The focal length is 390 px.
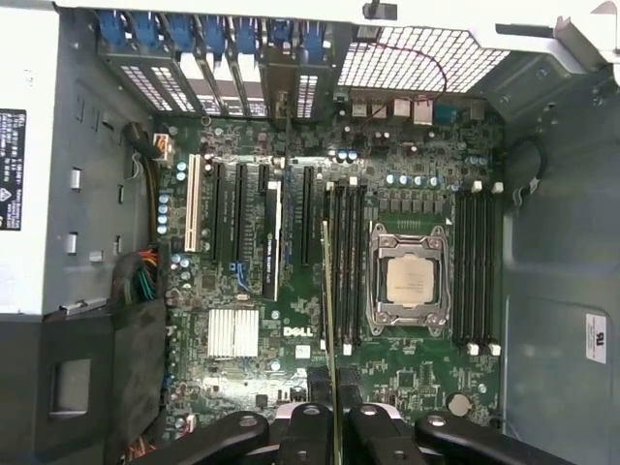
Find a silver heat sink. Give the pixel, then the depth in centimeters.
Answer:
[232,332], 34.0 centimeters

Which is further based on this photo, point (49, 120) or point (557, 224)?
point (557, 224)

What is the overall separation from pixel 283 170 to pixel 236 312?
0.133 m

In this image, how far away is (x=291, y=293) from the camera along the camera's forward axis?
1.157 feet

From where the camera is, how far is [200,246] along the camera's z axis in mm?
348

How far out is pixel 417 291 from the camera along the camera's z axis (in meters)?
0.351

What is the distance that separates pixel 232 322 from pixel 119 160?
6.37 inches

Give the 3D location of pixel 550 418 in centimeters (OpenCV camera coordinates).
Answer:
(18.8, 14.1, 29.5)

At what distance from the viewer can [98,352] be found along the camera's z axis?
22.2 centimetres

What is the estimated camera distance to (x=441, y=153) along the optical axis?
364 mm

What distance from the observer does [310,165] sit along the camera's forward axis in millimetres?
358

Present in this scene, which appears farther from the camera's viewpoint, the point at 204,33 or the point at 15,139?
the point at 204,33

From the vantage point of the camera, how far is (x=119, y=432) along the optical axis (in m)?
0.246

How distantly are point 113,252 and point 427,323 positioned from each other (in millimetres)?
272

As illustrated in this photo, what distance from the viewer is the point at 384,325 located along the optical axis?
1.166ft

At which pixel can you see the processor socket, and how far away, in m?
[407, 282], 0.351 m

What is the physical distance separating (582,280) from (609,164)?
0.080 meters

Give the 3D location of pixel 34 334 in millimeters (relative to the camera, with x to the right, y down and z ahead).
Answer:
(-142, 50, 197)

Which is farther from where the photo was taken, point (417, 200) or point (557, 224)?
point (417, 200)
